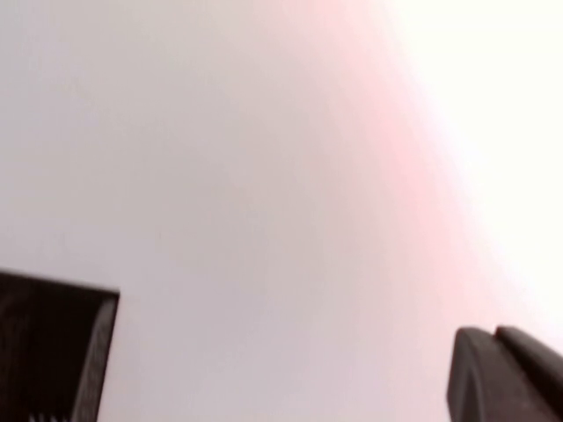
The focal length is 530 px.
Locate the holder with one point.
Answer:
(52, 351)

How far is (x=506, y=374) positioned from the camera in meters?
0.090

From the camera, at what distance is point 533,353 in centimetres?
9.8

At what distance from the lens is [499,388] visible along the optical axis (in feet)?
0.281

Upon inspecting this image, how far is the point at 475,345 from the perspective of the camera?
0.334 ft

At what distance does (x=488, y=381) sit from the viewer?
0.289 ft

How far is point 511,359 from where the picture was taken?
0.096 metres
